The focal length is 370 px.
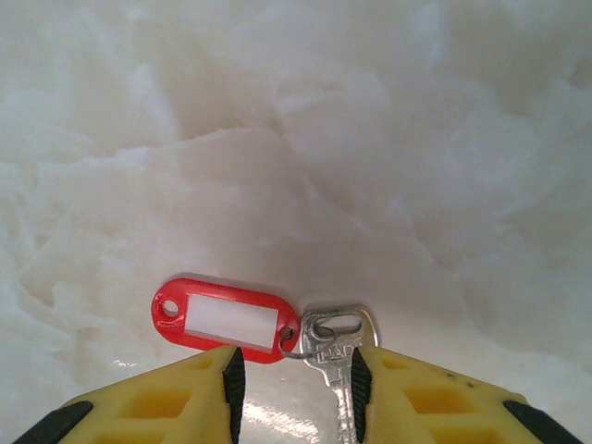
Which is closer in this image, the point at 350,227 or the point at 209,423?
the point at 209,423

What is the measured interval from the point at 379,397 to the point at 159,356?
0.277ft

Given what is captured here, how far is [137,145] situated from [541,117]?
0.403ft

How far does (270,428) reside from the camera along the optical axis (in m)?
0.123

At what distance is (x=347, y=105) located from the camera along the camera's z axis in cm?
10.9

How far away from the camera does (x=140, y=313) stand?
12.2 cm

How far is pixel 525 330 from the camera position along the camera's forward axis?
0.370 feet

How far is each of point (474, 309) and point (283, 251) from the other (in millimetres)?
62

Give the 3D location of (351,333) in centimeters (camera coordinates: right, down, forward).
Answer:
(1.8, 3.5, 11.7)

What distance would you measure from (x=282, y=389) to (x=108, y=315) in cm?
6.4

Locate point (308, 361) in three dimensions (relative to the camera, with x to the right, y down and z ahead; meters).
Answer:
(0.004, 0.044, 0.119)

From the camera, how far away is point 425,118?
10.8cm

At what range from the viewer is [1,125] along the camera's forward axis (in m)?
0.118

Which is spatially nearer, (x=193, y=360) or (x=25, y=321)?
(x=193, y=360)

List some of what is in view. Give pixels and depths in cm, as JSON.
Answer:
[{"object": "red tag", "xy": [222, 319], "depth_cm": 12.0}, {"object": "keys", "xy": [339, 339], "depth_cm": 11.7}, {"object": "table", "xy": [388, 139], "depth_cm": 10.9}]

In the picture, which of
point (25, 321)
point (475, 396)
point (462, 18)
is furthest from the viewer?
point (25, 321)

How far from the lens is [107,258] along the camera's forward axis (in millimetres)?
121

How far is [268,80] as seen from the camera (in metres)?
0.110
